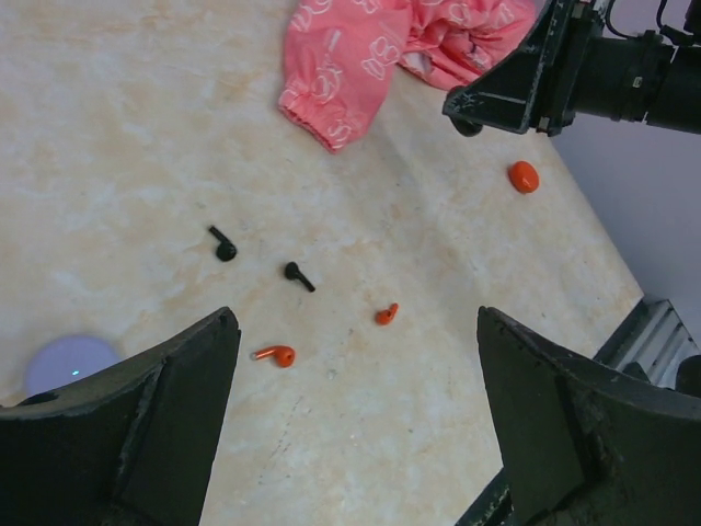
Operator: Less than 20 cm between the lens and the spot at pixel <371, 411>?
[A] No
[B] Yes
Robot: [A] No
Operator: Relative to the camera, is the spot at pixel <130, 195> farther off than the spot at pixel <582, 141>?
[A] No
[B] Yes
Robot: [A] No
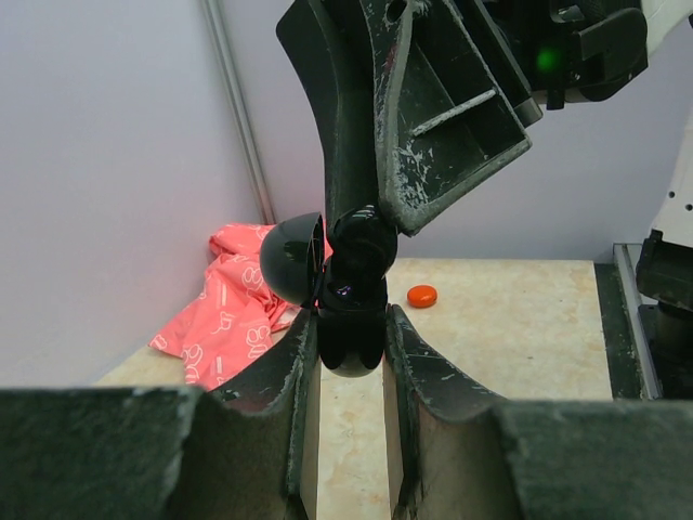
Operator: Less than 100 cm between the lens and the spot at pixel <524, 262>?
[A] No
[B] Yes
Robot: [B] Yes
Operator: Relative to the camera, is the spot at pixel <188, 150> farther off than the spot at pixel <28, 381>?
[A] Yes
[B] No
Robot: [A] Yes
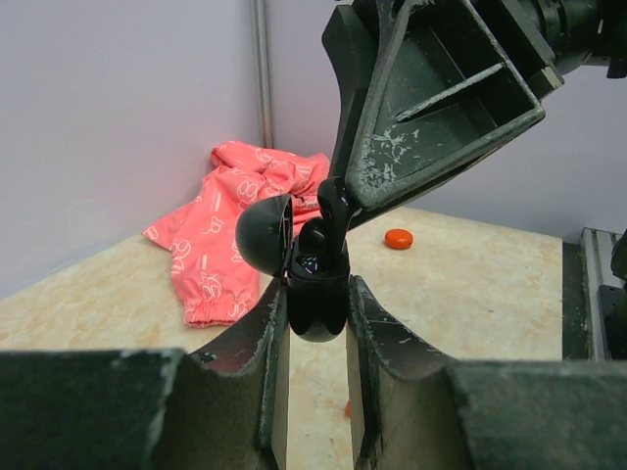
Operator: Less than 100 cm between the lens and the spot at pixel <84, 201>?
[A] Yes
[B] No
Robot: [A] Yes
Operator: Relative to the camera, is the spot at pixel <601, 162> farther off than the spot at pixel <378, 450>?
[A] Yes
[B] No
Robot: [A] Yes
